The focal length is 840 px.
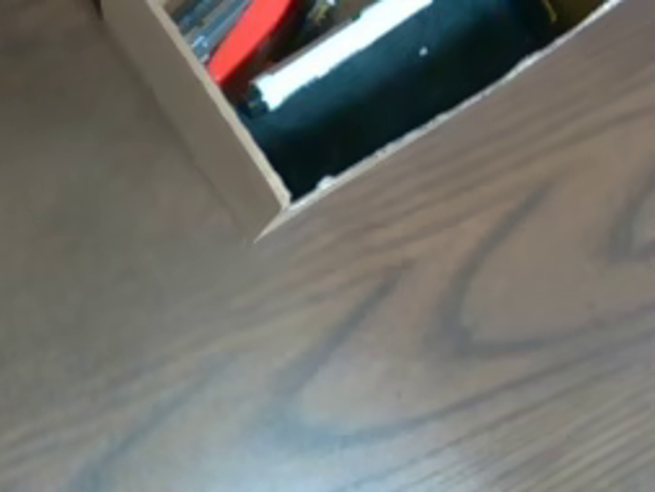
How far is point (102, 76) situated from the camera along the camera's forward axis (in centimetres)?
41.1

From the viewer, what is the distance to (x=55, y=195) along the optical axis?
39.8 centimetres

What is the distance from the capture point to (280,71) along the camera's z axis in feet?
1.255

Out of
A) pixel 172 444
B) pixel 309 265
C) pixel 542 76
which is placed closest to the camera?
pixel 172 444

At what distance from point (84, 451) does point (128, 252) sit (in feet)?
0.324

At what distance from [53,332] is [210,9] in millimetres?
172

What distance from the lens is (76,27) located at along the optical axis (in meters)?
0.412

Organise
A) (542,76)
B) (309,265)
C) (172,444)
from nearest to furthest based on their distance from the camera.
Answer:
(172,444), (309,265), (542,76)

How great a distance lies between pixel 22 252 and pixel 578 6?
28.2 centimetres

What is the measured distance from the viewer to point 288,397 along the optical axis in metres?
0.408

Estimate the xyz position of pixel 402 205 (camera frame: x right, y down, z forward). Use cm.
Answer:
(3.5, -1.9, 43.3)

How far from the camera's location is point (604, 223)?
17.85 inches

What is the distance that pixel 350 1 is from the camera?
0.437 metres

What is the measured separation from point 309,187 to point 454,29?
101 mm

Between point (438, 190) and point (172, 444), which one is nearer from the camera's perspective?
point (172, 444)

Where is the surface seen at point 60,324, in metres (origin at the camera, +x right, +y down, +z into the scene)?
(-0.128, 0.037, 0.389)

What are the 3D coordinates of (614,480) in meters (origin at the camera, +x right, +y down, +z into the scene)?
(0.138, 0.115, 0.436)

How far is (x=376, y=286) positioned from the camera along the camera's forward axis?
1.393ft

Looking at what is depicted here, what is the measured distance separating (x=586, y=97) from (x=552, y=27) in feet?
0.148

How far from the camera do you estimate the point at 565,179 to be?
17.81 inches

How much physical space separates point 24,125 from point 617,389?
1.046ft

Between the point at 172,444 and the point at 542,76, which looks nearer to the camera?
the point at 172,444
